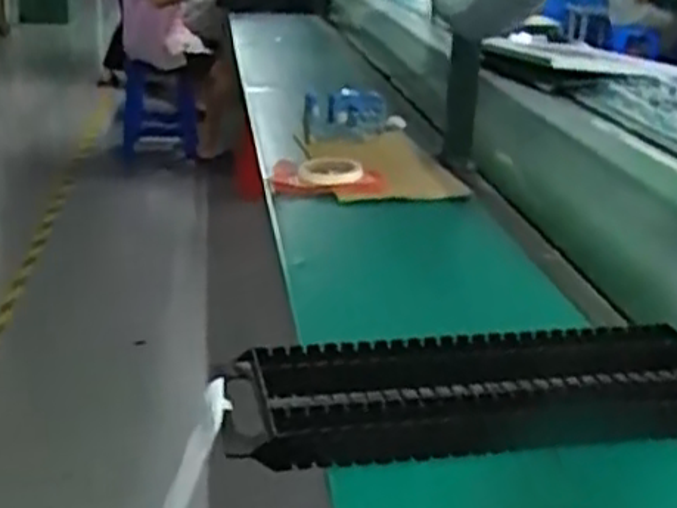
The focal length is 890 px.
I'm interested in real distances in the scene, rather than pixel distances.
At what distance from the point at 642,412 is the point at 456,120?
2.552ft

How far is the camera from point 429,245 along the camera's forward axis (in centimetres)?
118.4

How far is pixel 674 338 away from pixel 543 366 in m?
0.129

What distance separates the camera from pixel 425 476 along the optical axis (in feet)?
2.197

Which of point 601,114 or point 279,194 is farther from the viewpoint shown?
point 601,114

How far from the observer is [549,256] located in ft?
3.776

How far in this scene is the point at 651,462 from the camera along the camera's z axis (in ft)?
2.277

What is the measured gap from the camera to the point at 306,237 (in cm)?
114.6

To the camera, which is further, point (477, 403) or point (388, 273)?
point (388, 273)

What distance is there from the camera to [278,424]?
66.0cm

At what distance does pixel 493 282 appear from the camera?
1.153m

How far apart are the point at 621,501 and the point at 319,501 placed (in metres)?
0.237

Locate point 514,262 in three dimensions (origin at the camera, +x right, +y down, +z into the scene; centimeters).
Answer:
(22.9, 1.1, 116.2)

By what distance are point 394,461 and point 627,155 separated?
1352 mm

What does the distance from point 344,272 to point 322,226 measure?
82mm

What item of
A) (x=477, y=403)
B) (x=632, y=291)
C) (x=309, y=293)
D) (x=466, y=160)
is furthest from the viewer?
(x=632, y=291)

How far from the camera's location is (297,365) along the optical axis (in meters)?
0.733

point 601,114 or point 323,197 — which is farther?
point 601,114

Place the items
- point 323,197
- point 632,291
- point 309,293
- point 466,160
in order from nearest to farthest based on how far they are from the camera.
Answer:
point 309,293 → point 323,197 → point 466,160 → point 632,291

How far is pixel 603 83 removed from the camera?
221.1 cm

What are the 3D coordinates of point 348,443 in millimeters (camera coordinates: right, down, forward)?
(8, 139, 653)

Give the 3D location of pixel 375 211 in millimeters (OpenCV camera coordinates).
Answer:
(51, -59, 1237)

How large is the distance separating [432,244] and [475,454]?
539 mm
